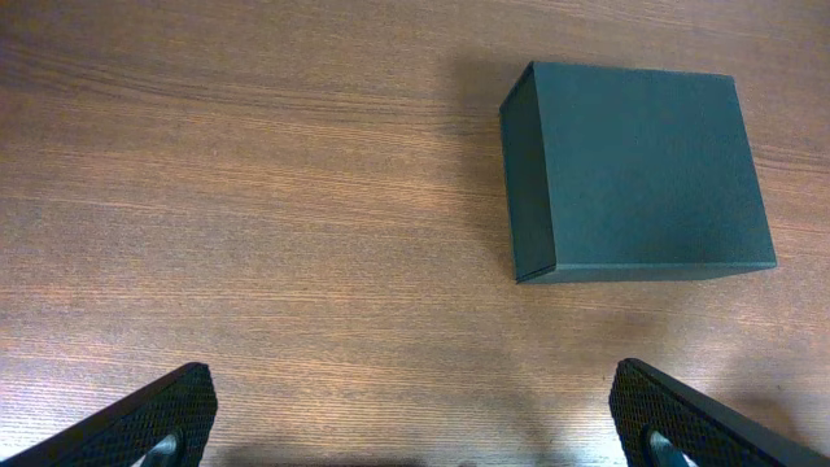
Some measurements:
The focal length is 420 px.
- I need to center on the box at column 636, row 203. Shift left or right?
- Right.
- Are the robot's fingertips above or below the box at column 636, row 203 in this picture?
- Below.
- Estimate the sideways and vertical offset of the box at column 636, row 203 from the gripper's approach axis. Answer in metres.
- 0.179 metres right / 0.056 metres down.
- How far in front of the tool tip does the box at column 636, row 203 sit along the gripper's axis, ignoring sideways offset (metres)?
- 0.249 metres.
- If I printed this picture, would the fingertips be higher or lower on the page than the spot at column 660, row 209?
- Lower.
